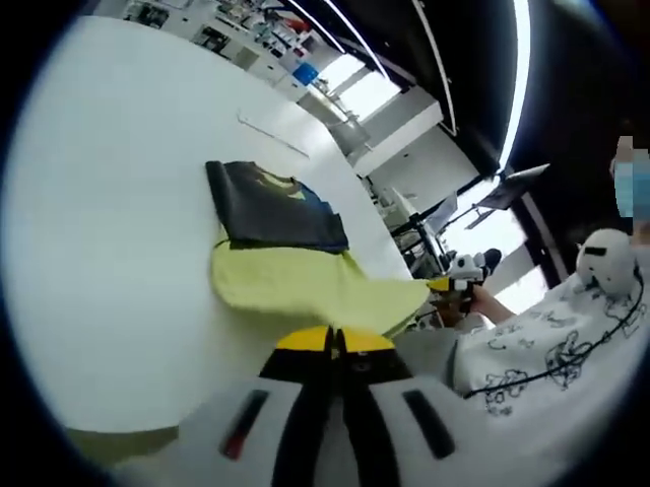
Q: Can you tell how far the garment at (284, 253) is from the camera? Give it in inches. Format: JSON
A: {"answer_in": 12.7}
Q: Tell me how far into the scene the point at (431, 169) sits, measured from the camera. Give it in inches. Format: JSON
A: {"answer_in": 183.3}
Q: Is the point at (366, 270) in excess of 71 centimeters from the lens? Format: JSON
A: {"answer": false}
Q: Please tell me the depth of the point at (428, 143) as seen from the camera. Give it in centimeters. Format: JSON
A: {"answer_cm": 467.0}
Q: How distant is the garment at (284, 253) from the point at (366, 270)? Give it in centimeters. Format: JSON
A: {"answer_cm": 29.3}
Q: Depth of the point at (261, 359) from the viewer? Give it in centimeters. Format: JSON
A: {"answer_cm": 20.9}
